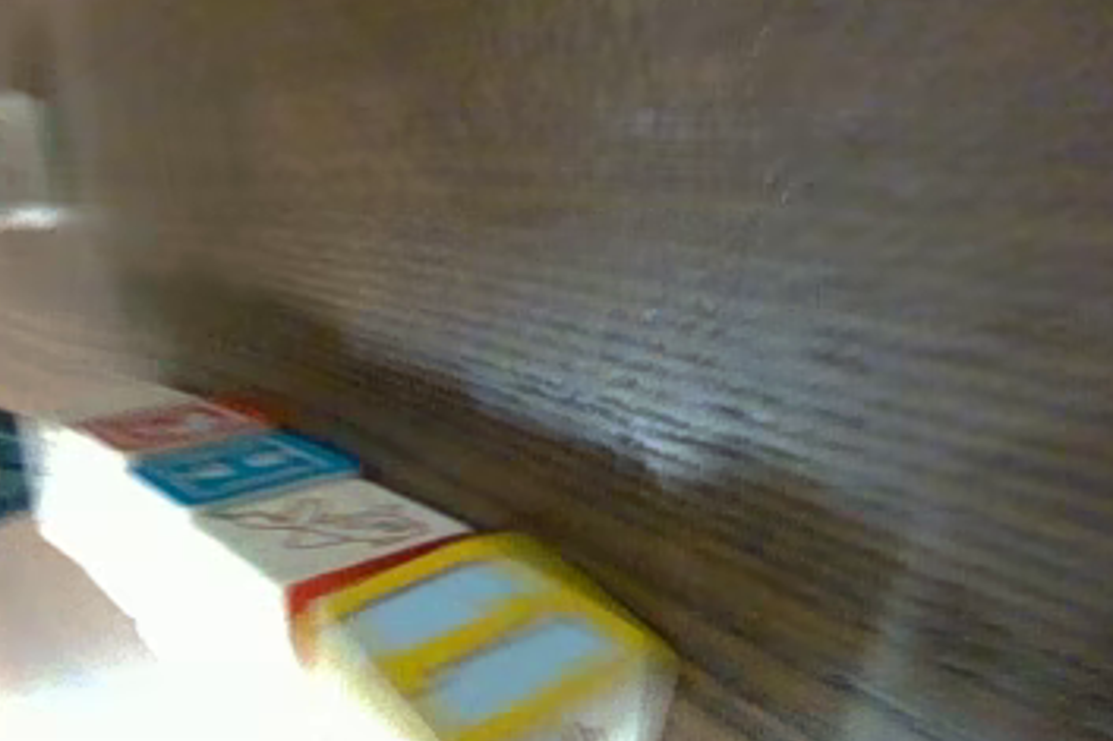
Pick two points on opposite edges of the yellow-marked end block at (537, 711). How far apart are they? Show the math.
Real size ≈ 3.8 cm
Opposite edges: (316, 711), (663, 711)
Size in the image = 663 − 316 = 347 px
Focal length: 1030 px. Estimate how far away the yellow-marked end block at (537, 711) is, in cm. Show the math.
Distance = focal length × real size / size in the image = 1030 × 3.8 / 347 = 11.3 cm
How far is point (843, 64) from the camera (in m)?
0.081
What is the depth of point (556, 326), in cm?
11.6
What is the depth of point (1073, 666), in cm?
7.6
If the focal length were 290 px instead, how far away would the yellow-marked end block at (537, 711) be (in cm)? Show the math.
Distance = focal length × real size / size in the image = 290 × 3.8 / 347 = 3.2 cm
